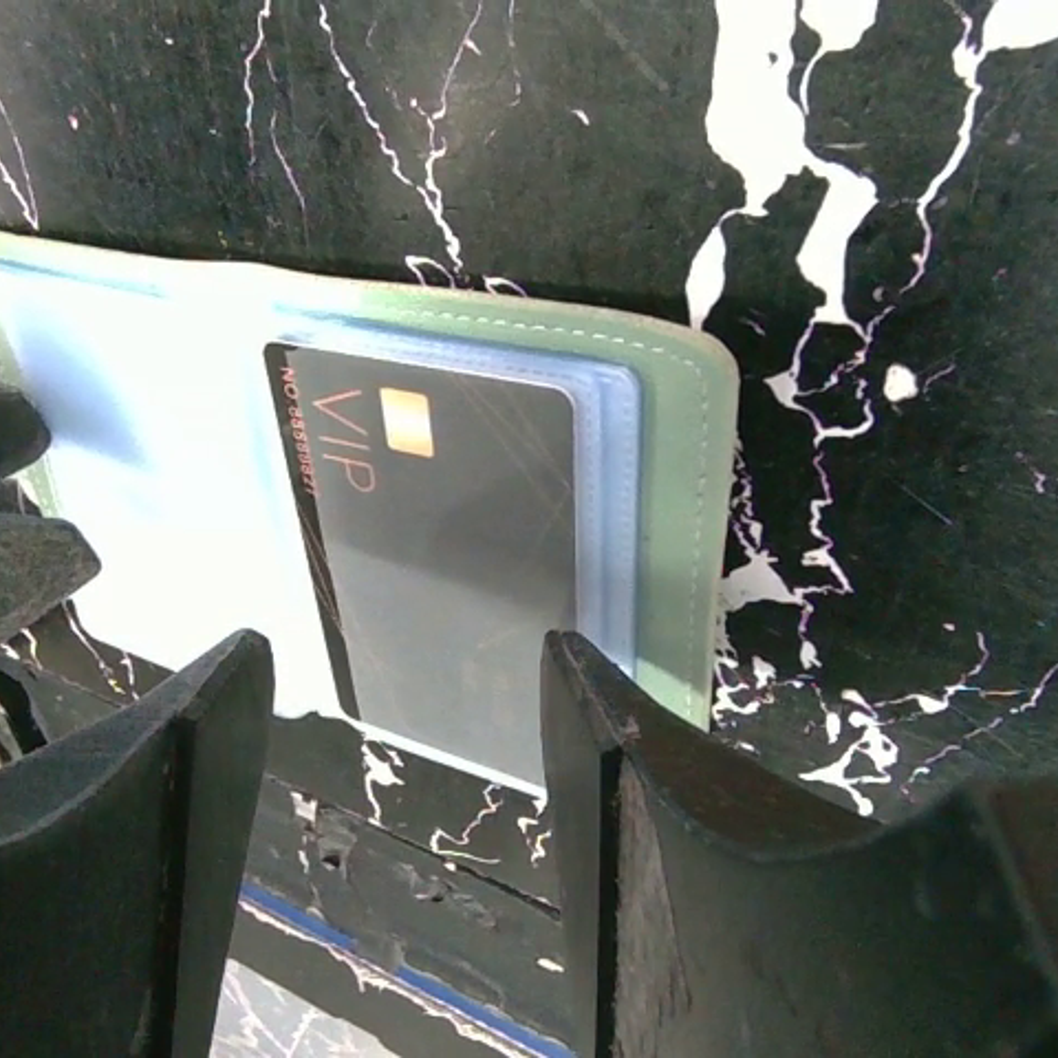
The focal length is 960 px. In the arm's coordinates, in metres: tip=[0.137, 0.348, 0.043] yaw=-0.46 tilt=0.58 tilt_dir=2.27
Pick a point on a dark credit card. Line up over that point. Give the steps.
Dark credit card: pixel (430, 450)
Spot straight below the gripper: (462, 581)
Gap right in the image ≈ -0.005 m
Gap up in the image ≈ 0.024 m
Image right, in the arm's axes = (cos(yaw), sin(yaw)) = (cos(-0.46), sin(-0.46)) = (0.896, -0.444)
Image up, in the arm's axes = (-sin(yaw), cos(yaw)) = (0.444, 0.896)
Move = gap right × image right + gap up × image up = -0.005 × (0.896, -0.444) + 0.024 × (0.444, 0.896) = (0.006, 0.024) m
Target = tip + move = (0.137, 0.348) + (0.006, 0.024) = (0.143, 0.372) m
Distance to move = √(0.006² + 0.024²) = 0.025 m
Lined up before moving (within 0.02 m)? 0.025 ≥ 0.02, so no
